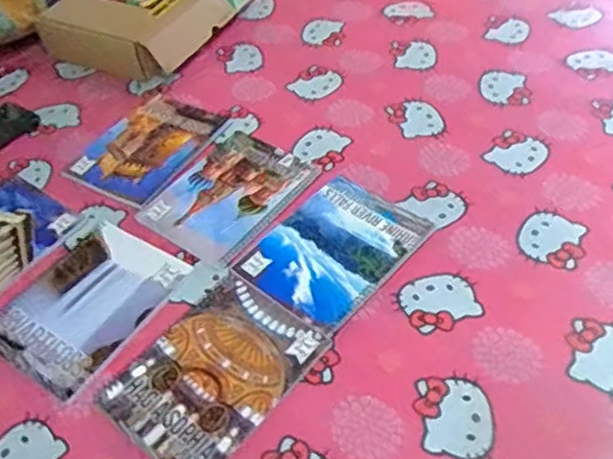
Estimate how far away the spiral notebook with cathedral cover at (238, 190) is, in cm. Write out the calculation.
Endpoints: (137, 219), (319, 169)
Physical size: about 24.2 cm
Size in the image = sqrt((319 - 137)^2 + (219 - 169)^2) = 189 px
Focal length: about 630 px
Distance from the camera = focal length * physical size / size in the image = 630 * 24.2 / 189 = 80.7 cm
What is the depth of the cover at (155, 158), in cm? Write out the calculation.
Endpoints: (65, 173), (226, 118)
Physical size: about 23.7 cm
Size in the image = sqrt((226 - 65)^2 + (173 - 118)^2) = 170 px
Distance from the camera = focal length * physical size / size in the image = 630 * 23.7 / 170 = 87.8 cm
